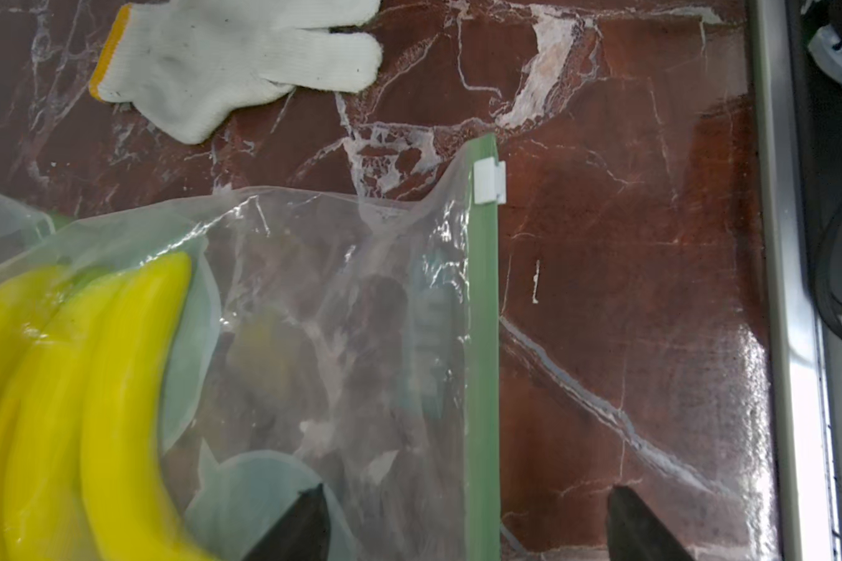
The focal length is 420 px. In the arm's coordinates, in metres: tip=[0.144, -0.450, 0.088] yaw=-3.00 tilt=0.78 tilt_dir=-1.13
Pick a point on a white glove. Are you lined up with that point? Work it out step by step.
White glove: at (213, 51)
Where the gripper would land if it went straight down: (522, 459)
Gap right in the picture ≈ -0.172 m
Gap up in the picture ≈ 0.209 m
Picture right, in the arm's axes = (cos(yaw), sin(yaw)) = (cos(-3.00), sin(-3.00)) = (-0.990, -0.141)
Picture up, in the arm's axes = (-sin(yaw), cos(yaw)) = (0.141, -0.990)
Move = gap right · picture right + gap up · picture up = -0.172 · (-0.990, -0.141) + 0.209 · (0.141, -0.990) = (0.200, -0.183) m
New position = tip + move = (0.144, -0.450) + (0.200, -0.183) = (0.344, -0.633) m
Distance to move = √(0.200² + (-0.183)²) = 0.271 m
Lined up (within 0.02 m)? 0.271 ≥ 0.02, so no
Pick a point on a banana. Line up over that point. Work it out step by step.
Banana: at (151, 552)
Where the gripper would land if it went straight down: (522, 459)
Gap right in the picture ≈ -0.162 m
Gap up in the picture ≈ -0.039 m
Picture right, in the arm's axes = (cos(yaw), sin(yaw)) = (cos(-3.00), sin(-3.00)) = (-0.990, -0.141)
Picture up, in the arm's axes = (-sin(yaw), cos(yaw)) = (0.141, -0.990)
Move = gap right · picture right + gap up · picture up = -0.162 · (-0.990, -0.141) + (-0.039) · (0.141, -0.990) = (0.155, 0.061) m
New position = tip + move = (0.144, -0.450) + (0.155, 0.061) = (0.299, -0.389) m
Distance to move = √(0.155² + 0.061²) = 0.167 m
Lined up before the move (within 0.02 m)? 0.167 ≥ 0.02, so no
